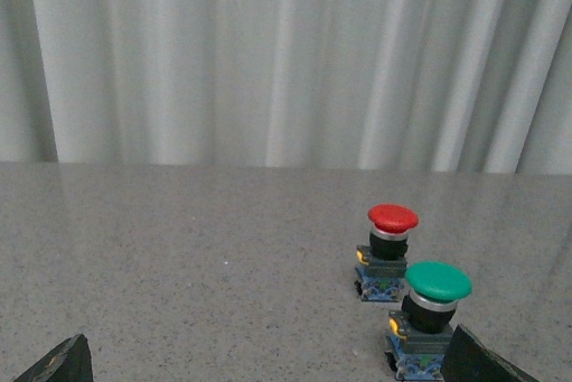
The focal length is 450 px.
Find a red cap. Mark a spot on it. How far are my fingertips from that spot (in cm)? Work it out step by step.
Where the fingertips would meet: pixel (265, 333), depth ≈ 10.2 cm
Red cap: pixel (391, 217), depth ≈ 34.5 cm
Forward = object depth - fingertip depth = 34.5 - 10.2 = 24.3 cm
Right of the fingertips ≈ 12.2 cm
Down from the fingertips ≈ -4.5 cm
Straight-line distance = sqrt(forward^2 + right^2 + down^2) = sqrt(24.3^2 + 12.2^2 + (-4.5)^2) = 27.6 cm
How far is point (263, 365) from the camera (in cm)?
30.8
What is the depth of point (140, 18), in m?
0.596
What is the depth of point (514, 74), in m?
0.611
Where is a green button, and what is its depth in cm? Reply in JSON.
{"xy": [438, 281], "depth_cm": 26.6}
